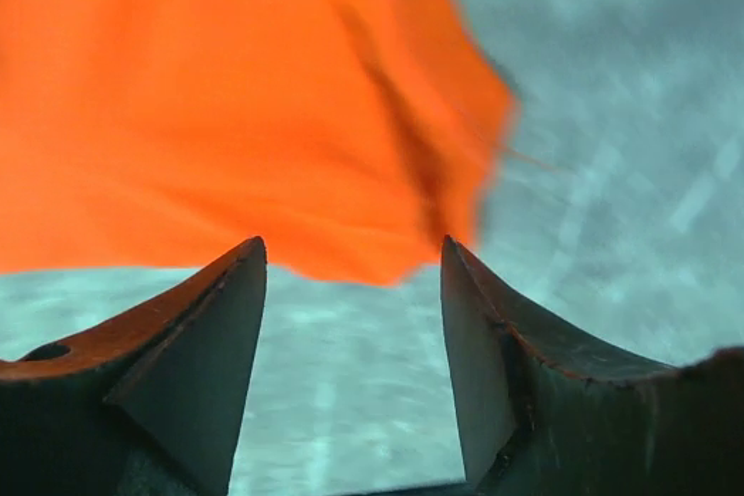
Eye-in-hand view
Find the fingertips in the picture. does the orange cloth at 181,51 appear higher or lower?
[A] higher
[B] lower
[A] higher
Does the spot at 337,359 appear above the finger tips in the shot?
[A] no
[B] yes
[A] no
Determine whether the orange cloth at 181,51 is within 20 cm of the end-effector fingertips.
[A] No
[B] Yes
[B] Yes
